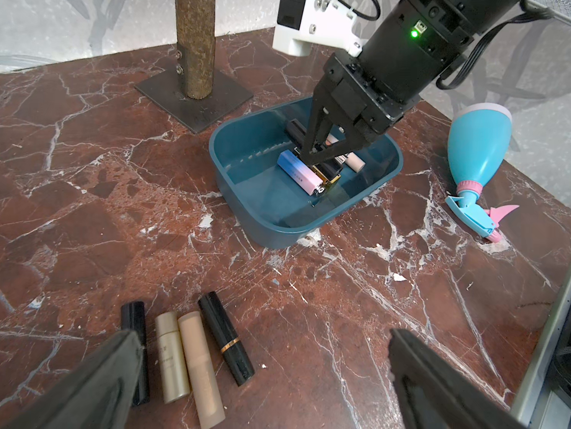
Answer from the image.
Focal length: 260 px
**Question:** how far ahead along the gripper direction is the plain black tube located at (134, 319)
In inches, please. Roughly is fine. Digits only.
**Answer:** 4

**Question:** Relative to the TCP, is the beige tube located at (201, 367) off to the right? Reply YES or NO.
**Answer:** NO

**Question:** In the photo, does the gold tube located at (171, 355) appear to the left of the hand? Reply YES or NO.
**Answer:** YES

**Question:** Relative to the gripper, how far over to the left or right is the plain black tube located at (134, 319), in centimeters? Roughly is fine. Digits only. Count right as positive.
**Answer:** -11

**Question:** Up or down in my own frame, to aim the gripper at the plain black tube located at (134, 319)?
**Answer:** down

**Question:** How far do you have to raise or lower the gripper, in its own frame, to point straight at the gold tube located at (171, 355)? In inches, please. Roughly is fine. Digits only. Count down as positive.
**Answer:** 5

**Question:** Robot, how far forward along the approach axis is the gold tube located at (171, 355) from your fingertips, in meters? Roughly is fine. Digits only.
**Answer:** 0.08

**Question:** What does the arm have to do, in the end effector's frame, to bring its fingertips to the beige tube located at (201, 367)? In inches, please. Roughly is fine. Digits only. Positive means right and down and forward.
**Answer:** [-2, 5, 3]

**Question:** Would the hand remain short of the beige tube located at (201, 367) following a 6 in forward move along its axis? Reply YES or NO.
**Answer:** NO

